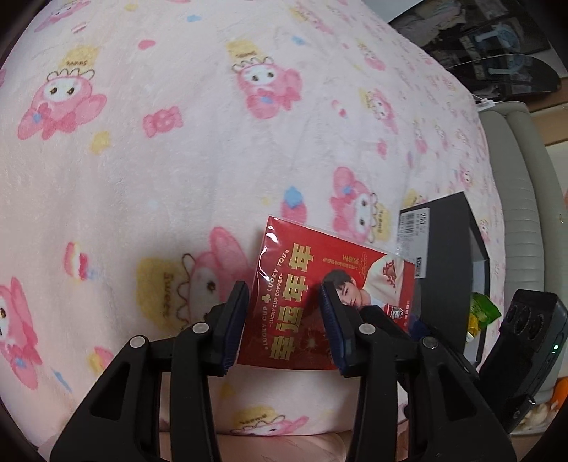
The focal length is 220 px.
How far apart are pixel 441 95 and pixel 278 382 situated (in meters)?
1.01

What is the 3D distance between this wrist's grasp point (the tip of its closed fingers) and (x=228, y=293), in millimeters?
38

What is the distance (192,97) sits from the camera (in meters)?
0.14

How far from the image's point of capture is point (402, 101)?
338 millimetres

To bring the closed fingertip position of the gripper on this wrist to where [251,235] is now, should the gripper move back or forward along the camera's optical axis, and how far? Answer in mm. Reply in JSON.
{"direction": "forward", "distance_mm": 24}

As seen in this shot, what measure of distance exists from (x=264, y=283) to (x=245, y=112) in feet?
0.45

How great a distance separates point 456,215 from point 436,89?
29.85 inches

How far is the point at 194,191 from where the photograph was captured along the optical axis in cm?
13.6

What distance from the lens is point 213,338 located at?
0.07m

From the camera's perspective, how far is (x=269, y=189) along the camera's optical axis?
0.17 m

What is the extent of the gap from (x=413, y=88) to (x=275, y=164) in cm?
54.9

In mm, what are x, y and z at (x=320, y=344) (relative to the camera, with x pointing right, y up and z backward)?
(24, -72, -125)

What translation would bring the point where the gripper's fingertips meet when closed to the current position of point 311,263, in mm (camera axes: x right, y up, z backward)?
(18, 16, -1)

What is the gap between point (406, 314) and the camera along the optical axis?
15.6 centimetres

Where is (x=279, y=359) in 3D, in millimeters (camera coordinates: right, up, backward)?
(-2, -77, -116)

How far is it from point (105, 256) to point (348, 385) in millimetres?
253

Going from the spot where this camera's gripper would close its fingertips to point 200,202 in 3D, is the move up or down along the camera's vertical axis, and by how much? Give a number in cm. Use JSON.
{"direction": "up", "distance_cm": 5.4}

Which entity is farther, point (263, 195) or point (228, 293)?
point (263, 195)

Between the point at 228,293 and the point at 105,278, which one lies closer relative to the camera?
the point at 105,278

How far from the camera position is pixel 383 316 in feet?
0.38

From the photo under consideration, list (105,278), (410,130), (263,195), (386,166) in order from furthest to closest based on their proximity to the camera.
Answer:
(410,130)
(386,166)
(263,195)
(105,278)

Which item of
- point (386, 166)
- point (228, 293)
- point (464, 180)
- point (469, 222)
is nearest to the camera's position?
point (228, 293)

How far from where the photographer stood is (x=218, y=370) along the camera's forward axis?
0.212ft

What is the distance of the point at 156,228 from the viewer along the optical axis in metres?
0.12

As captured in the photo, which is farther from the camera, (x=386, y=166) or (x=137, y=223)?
(x=386, y=166)

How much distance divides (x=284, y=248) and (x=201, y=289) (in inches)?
2.37

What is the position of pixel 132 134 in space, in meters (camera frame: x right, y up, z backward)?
(-0.103, 0.067, -0.113)
